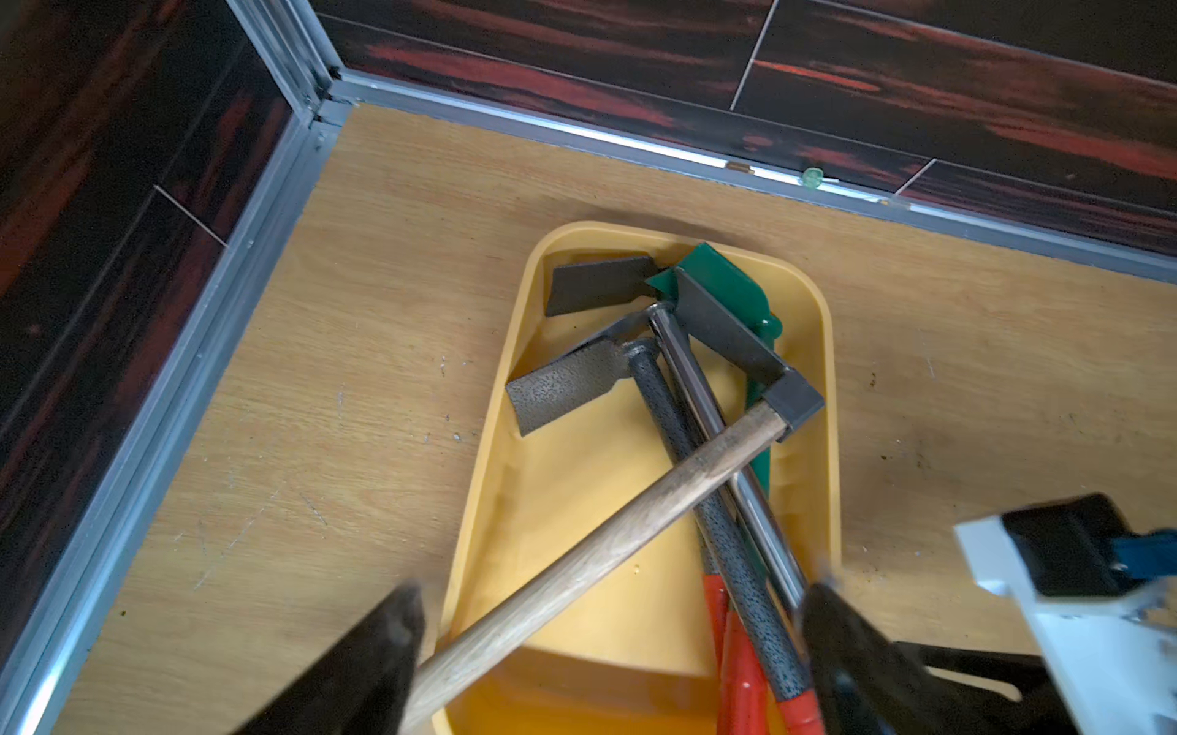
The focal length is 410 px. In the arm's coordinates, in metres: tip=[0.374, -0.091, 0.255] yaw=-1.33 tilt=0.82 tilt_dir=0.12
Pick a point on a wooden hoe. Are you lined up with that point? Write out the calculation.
Wooden hoe: pixel (592, 556)
Going straight down, the gripper lands at: (568, 561)
Error right in the image: about 0.013 m
Error up in the image: about 0.003 m
Image right, in the arm's axes = (cos(yaw), sin(yaw)) = (cos(-1.33), sin(-1.33)) = (0.238, -0.971)
Image up, in the arm's axes = (-sin(yaw), cos(yaw)) = (0.971, 0.238)
Move = error right * image right + error up * image up = 0.013 * (0.238, -0.971) + 0.003 * (0.971, 0.238) = (0.006, -0.012) m
Target = tip + move = (0.374, -0.091) + (0.006, -0.012) = (0.380, -0.103) m
Distance to move = sqrt(0.006^2 + (-0.012)^2) = 0.013 m
Lined up (within 0.02 m)? 0.013 < 0.02, so yes
